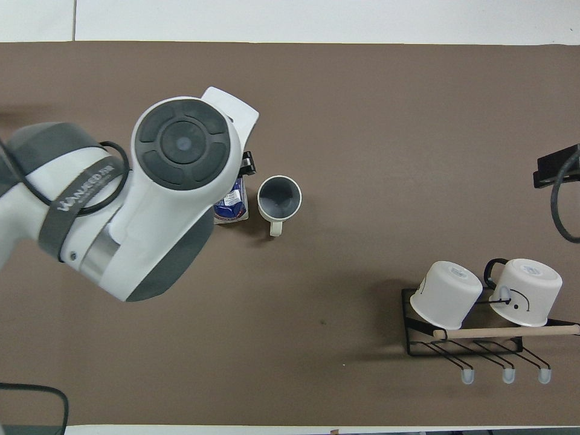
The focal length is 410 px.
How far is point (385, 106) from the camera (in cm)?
88.1
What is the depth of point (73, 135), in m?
0.339
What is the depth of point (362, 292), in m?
0.843
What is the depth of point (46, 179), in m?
0.316
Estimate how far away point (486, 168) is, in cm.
86.9
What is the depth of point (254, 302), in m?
0.838
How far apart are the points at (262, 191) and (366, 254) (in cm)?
24.9
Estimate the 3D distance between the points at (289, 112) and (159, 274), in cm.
63.4
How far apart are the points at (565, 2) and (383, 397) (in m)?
0.940
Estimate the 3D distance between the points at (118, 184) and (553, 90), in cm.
97.0
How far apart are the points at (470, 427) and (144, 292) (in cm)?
79.1
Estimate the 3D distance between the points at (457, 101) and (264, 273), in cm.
55.1
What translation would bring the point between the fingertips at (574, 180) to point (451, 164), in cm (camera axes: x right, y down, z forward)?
2.4, -6.6, 35.5
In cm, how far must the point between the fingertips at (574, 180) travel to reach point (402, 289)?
38.8
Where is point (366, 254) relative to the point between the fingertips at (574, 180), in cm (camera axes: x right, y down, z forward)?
-16.2, 12.2, 33.2
